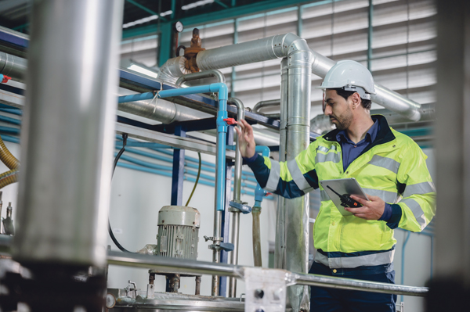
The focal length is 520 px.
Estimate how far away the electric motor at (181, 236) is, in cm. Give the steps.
Opposite edges: (178, 205), (178, 258)
Actual size ~ 32.2 cm
Size in the image = 258 - 205 = 53 px
Depth = focal length * actual size / size in the image = 520 * 32.2 / 53 = 315.9 cm
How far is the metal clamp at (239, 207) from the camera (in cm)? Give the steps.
Opposite edges: (229, 204), (251, 210)
Actual size ~ 14.8 cm
Size in the image = sqrt((251 - 229)**2 + (210 - 204)**2) = 23 px
Depth = focal length * actual size / size in the image = 520 * 14.8 / 23 = 334.6 cm
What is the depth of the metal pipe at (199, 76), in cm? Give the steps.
Opposite edges: (176, 81), (224, 77)
Actual size ~ 37.7 cm
Size in the image = sqrt((224 - 176)**2 + (81 - 77)**2) = 48 px
Depth = focal length * actual size / size in the image = 520 * 37.7 / 48 = 408.4 cm
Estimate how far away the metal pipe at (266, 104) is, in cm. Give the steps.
Opposite edges: (252, 109), (280, 99)
Actual size ~ 27.7 cm
Size in the image = sqrt((280 - 252)**2 + (109 - 99)**2) = 30 px
Depth = focal length * actual size / size in the image = 520 * 27.7 / 30 = 480.1 cm
